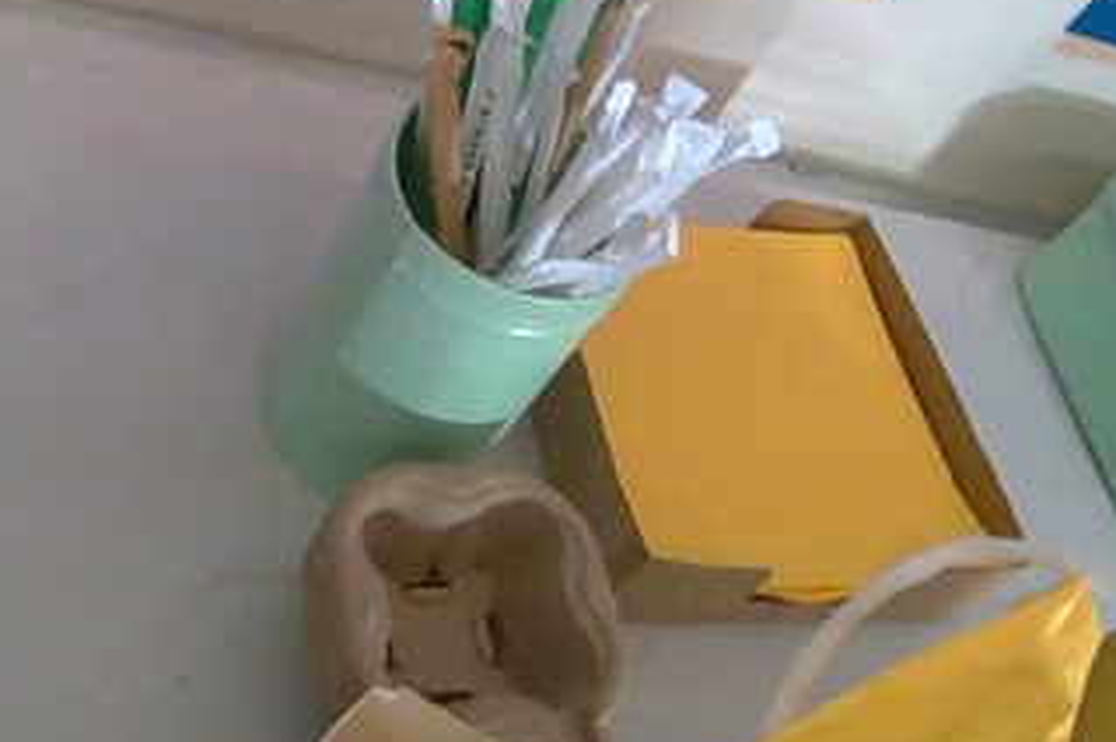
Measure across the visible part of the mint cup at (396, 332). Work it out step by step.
True size ≈ 9.6 cm
Edge pixels: (321, 270), (509, 427)
Apparent size = √((509 − 321)² + (427 − 270)²) = 245 px
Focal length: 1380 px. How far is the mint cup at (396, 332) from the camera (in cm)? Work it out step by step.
Depth = focal length × true size ÷ apparent size = 1380 × 9.6 ÷ 245 = 54.1 cm
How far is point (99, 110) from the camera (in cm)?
67.9
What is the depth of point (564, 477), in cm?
59.3
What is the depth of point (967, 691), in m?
0.229
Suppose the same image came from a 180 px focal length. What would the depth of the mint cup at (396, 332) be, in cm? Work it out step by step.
Depth = focal length × true size ÷ apparent size = 180 × 9.6 ÷ 245 = 7.1 cm
